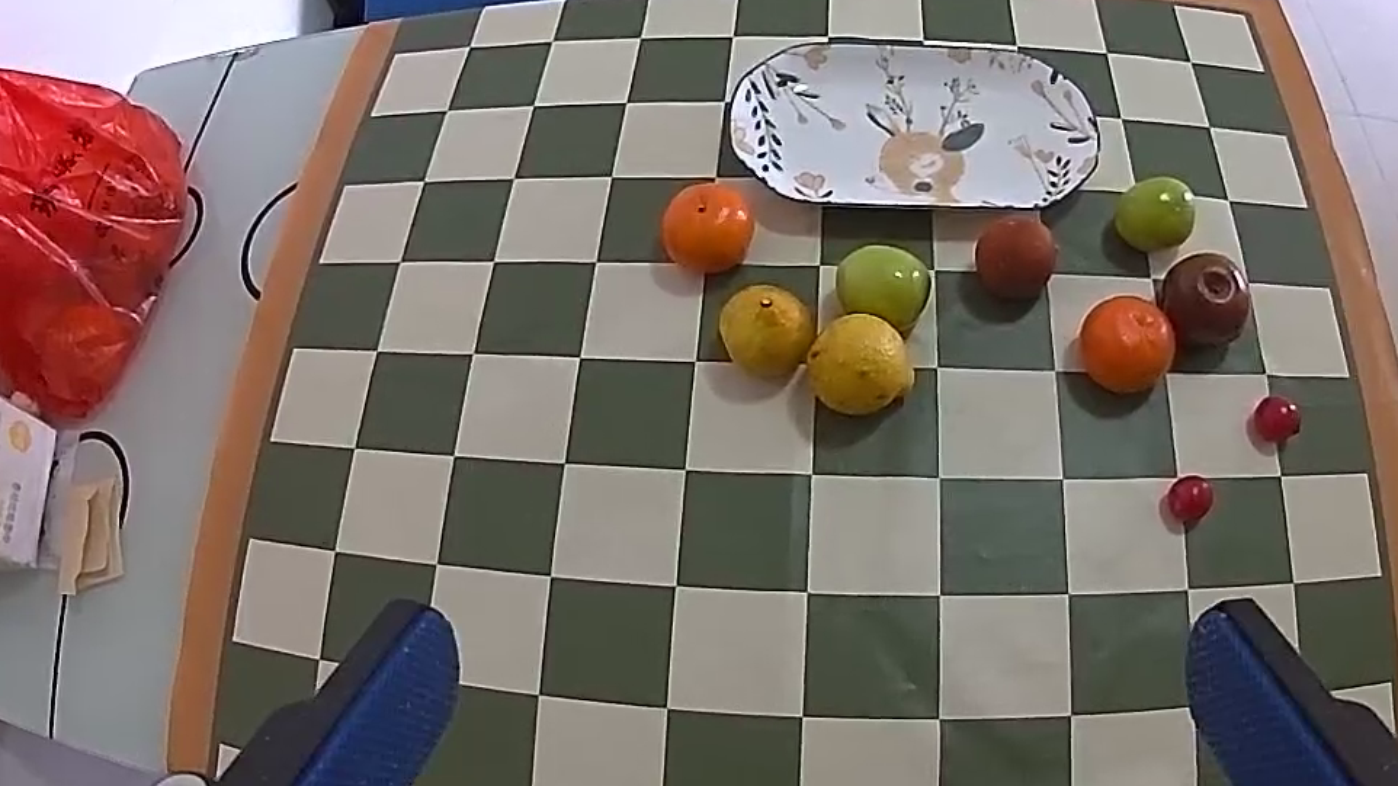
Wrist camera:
Checking: how far is the oval patterned plate from my camera right now?
A) 65.6 centimetres B) 105.0 centimetres
A
How far do you reckon the oval patterned plate near (839, 122) is from the red plastic bag near (96, 208)?
A) 125.9 centimetres B) 263.1 centimetres C) 60.2 centimetres
C
The oval patterned plate — real length?
A) 16.6 centimetres B) 10.0 centimetres C) 27.5 centimetres
C
